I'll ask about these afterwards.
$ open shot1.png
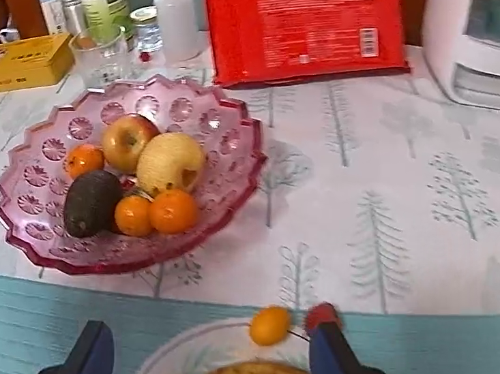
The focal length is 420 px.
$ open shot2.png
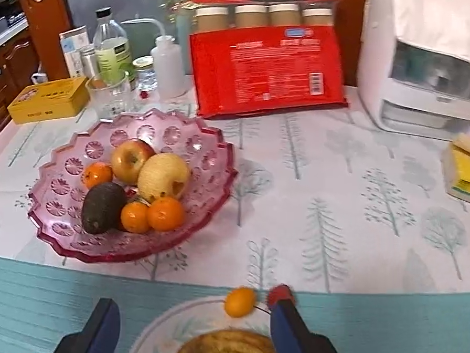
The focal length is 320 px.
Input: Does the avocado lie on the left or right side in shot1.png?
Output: left
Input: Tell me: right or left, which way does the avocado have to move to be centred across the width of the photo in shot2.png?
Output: right
